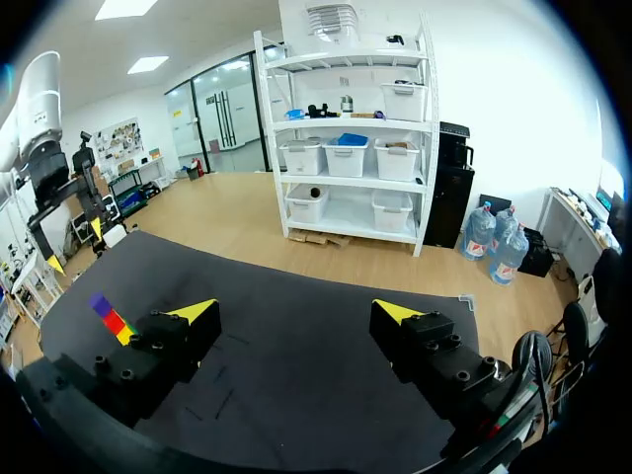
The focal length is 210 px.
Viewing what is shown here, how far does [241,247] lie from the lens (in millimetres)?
1830

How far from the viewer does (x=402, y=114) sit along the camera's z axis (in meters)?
0.989

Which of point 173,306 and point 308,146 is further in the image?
point 308,146

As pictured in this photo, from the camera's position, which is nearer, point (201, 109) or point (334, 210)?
point (334, 210)

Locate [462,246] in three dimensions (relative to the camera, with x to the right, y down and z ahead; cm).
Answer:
(136.0, 14.5, 137.5)

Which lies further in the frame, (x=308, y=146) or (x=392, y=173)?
(x=308, y=146)

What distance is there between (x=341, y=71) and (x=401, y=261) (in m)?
1.607

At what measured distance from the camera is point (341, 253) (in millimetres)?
1614

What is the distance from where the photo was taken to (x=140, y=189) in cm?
314.3

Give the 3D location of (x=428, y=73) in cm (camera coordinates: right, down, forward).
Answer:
(81.1, -100.1, 86.6)

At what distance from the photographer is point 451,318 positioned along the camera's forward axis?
0.931 ft

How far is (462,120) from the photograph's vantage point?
1.127m

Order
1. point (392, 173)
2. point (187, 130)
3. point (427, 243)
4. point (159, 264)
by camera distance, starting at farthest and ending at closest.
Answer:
point (187, 130), point (427, 243), point (392, 173), point (159, 264)

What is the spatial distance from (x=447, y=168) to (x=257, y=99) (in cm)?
307.8

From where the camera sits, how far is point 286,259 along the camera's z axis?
5.369 ft

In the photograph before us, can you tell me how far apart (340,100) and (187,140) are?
3916 mm

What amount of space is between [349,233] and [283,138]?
2.109m

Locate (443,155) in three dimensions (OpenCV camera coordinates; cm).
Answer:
(106.3, -55.2, 122.4)

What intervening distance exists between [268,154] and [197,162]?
5.682 ft

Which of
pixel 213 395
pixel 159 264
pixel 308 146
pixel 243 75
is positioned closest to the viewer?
pixel 213 395

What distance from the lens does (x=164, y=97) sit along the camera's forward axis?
327.4cm

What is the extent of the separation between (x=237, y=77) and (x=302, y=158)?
2.798 m

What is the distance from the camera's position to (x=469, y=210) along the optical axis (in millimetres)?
1448
